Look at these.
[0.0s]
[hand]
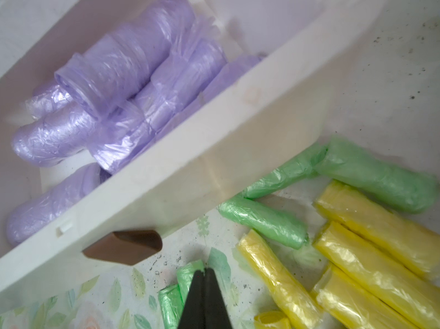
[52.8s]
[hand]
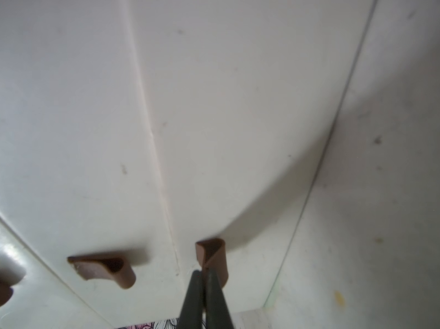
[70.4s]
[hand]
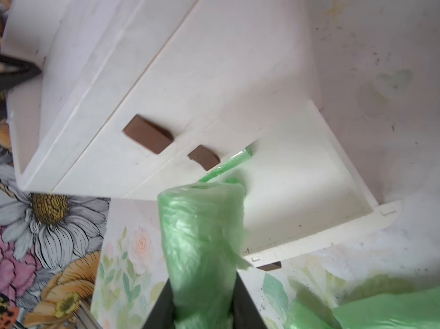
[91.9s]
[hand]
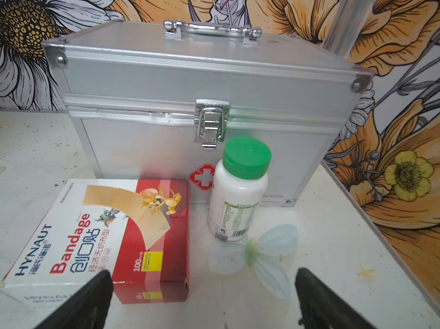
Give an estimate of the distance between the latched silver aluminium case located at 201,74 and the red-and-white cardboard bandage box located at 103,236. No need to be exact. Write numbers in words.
one hundred forty-nine millimetres
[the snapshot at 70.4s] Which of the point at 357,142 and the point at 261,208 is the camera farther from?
the point at 261,208
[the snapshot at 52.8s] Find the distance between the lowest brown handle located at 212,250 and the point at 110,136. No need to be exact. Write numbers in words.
eighty-two millimetres
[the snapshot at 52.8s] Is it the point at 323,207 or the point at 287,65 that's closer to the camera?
the point at 287,65
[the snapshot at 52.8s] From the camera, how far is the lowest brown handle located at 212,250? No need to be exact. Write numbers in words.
one hundred eleven millimetres
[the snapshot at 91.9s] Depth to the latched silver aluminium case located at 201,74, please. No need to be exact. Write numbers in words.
one hundred forty-seven millimetres
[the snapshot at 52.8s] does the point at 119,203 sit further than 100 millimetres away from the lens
nope
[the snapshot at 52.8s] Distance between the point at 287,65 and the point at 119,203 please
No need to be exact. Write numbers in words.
eighty-seven millimetres
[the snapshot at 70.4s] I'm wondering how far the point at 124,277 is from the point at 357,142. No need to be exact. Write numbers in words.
five hundred thirty-three millimetres
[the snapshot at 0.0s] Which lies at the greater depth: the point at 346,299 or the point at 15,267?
the point at 346,299
